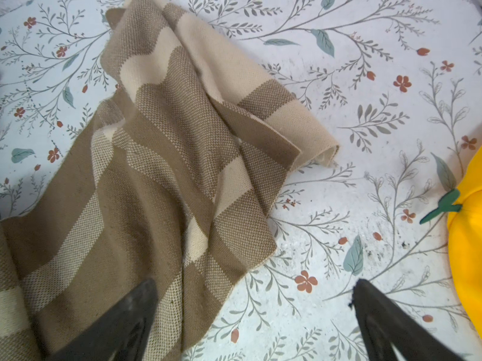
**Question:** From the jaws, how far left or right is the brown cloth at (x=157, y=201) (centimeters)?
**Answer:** 9.3 cm to the left

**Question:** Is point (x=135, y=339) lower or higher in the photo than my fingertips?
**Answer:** lower

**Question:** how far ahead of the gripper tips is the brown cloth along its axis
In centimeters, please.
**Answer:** 9.4 cm

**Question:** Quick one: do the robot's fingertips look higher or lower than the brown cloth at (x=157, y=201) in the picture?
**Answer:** lower

